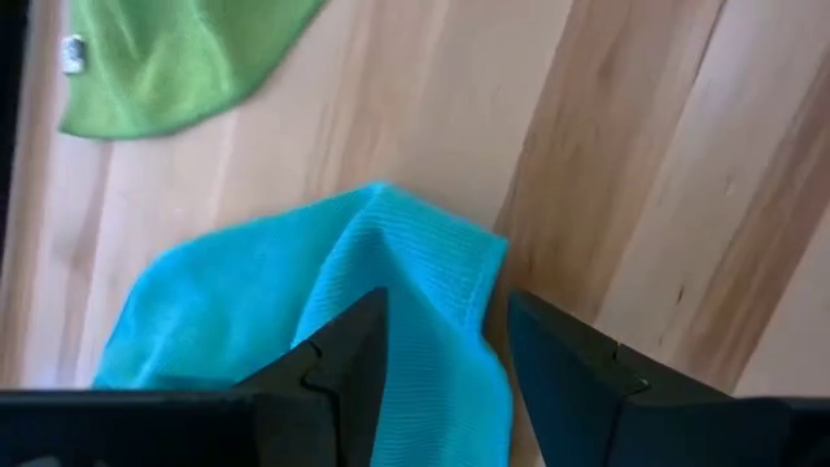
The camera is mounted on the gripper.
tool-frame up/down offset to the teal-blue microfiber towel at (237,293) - down: 3.4 cm
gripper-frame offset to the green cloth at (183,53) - left: 12.7 cm, up: 7.0 cm, forward: 12.7 cm
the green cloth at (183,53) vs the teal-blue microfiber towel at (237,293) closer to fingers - the teal-blue microfiber towel
